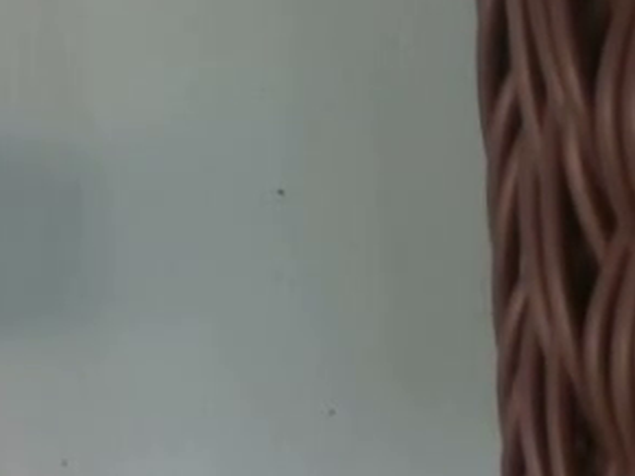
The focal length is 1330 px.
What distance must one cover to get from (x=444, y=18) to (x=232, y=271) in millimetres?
79

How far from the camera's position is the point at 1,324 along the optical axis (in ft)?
0.82

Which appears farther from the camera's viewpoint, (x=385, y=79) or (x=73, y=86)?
(x=385, y=79)

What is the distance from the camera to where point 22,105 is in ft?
0.83

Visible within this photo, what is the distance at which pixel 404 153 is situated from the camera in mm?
299

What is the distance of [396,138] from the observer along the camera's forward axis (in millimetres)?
298

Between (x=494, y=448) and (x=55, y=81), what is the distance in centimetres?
13.1

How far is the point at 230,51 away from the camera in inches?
10.91

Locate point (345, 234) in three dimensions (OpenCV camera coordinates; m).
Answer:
(0.006, -0.001, 0.290)

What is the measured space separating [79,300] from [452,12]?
0.11 meters

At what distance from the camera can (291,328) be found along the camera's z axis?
282mm

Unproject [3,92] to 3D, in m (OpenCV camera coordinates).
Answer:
(-0.059, -0.027, 0.251)

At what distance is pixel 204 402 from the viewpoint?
0.888ft

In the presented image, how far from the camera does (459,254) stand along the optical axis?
12.04 inches

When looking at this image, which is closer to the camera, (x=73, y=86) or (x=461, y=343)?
(x=73, y=86)

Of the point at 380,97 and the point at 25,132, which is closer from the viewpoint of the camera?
the point at 25,132

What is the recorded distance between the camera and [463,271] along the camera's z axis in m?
0.31

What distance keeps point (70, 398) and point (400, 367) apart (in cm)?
7.8

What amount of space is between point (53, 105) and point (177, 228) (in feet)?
0.12

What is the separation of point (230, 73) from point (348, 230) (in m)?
0.04

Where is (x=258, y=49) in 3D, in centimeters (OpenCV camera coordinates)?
(-1.2, -3.9, 28.0)
